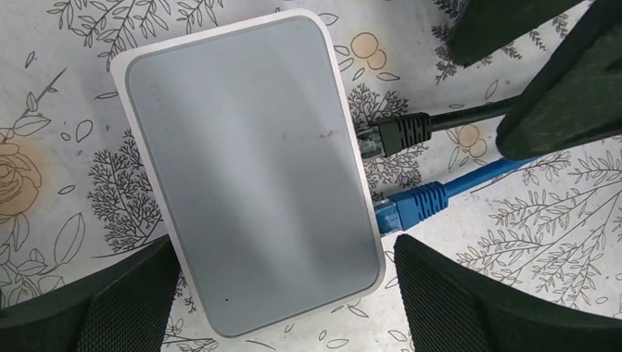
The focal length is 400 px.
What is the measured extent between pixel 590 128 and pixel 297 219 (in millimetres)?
90

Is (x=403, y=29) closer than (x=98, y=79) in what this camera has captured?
No

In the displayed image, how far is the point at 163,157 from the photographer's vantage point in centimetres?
12.3

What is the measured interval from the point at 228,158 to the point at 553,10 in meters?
0.13

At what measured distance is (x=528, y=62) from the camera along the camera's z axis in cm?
17.7

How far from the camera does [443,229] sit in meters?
0.18

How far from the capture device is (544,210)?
19.0cm

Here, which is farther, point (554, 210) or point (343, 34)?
point (554, 210)

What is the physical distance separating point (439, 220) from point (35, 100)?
16.3 cm

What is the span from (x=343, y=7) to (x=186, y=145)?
8.1 cm

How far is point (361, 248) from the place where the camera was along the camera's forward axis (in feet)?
0.47

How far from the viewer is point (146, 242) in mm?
147

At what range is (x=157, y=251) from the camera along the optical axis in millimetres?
123

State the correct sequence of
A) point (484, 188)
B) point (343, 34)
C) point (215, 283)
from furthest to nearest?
point (484, 188) > point (343, 34) > point (215, 283)

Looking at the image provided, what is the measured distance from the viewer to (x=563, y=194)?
19.1 cm

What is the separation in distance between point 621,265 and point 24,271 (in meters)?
0.27

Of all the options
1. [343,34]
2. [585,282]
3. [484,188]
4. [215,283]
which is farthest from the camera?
[585,282]

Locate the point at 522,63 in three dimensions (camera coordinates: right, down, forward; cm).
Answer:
(9.1, -4.9, 17.7)

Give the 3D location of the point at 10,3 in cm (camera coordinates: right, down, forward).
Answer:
(-9.9, -5.7, 12.7)

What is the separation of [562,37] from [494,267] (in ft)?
0.35

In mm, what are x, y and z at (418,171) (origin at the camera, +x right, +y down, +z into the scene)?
(45, -2, 171)

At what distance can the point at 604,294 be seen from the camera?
20.6 centimetres
